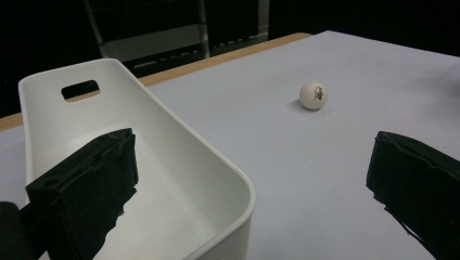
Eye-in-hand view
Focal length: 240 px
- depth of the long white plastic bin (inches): 8
